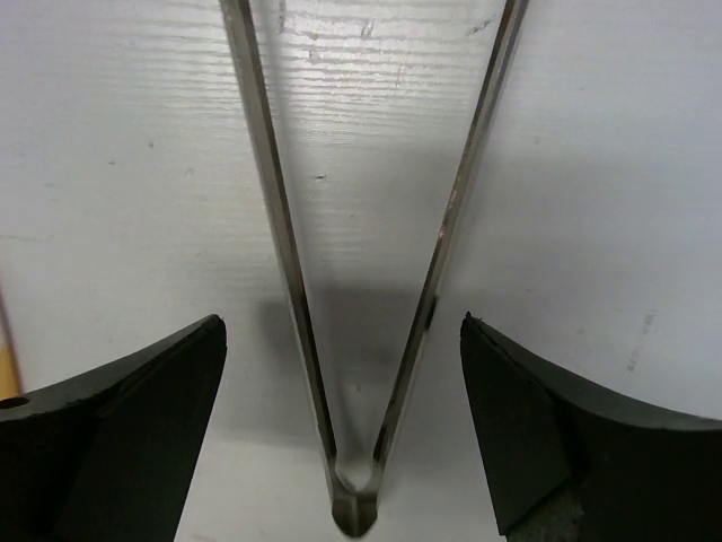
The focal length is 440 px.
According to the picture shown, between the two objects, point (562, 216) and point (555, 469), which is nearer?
point (555, 469)

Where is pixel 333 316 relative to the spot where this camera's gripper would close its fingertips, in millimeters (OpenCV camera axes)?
(-4, -2, 18)

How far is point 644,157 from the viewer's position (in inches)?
5.66

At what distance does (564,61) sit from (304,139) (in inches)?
3.40

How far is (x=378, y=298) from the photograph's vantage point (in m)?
0.164

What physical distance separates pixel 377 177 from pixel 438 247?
33 millimetres

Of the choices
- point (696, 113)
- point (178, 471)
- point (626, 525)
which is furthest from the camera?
point (696, 113)

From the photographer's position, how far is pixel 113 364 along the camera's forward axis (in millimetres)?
100

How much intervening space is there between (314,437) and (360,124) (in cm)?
12.5

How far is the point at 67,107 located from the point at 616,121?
18.4 cm

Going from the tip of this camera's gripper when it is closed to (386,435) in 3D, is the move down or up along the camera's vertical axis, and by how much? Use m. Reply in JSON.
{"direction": "down", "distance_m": 0.048}

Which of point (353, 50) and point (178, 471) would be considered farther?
point (353, 50)

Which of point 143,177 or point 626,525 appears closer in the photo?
point 626,525

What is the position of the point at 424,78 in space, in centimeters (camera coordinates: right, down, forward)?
(2.0, -6.4, 14.1)

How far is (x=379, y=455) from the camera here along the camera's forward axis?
185 mm

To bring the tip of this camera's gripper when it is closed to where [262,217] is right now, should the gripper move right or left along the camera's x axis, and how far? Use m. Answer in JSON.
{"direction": "left", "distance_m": 0.029}

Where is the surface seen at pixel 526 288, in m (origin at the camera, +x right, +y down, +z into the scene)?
(0.060, 0.004, 0.159)

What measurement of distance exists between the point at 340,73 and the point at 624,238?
0.112 meters

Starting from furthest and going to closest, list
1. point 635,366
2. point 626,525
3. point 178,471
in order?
point 635,366 → point 178,471 → point 626,525

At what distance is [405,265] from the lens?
159 millimetres

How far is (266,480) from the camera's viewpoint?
192 millimetres

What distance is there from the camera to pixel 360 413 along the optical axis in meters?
0.179

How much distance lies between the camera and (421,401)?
17.6 cm

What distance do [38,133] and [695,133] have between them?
0.222 meters

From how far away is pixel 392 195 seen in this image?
15.2 centimetres

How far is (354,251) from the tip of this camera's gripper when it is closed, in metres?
0.028

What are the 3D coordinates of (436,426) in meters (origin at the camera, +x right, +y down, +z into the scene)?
(0.030, 0.060, 0.179)
